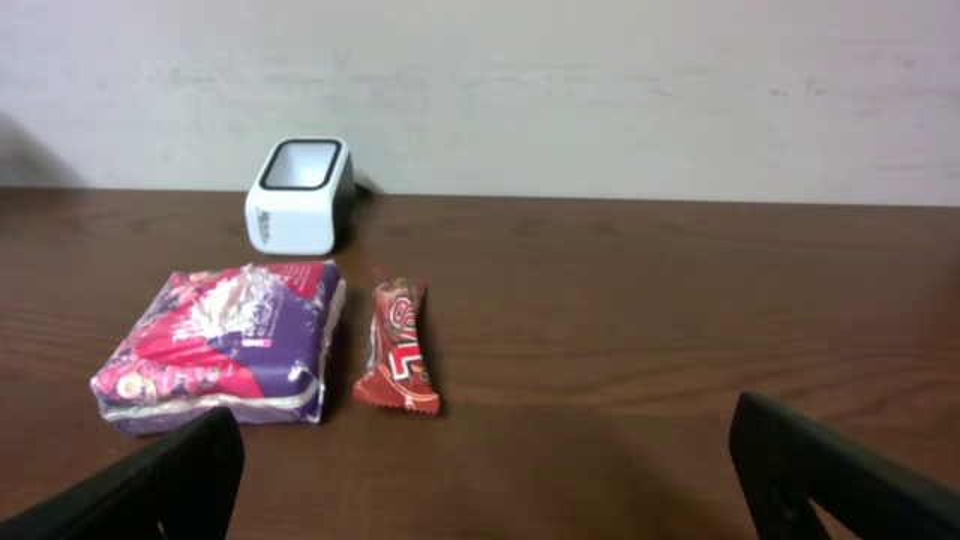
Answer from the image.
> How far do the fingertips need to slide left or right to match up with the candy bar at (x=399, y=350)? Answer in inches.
Left by 2.0 in.
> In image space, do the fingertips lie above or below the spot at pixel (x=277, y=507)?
Above.
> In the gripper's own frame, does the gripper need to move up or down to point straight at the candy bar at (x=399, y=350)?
Down.
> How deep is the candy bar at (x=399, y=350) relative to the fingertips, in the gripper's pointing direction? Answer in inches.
About 7.5 in.
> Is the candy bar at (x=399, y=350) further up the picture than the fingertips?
Yes.
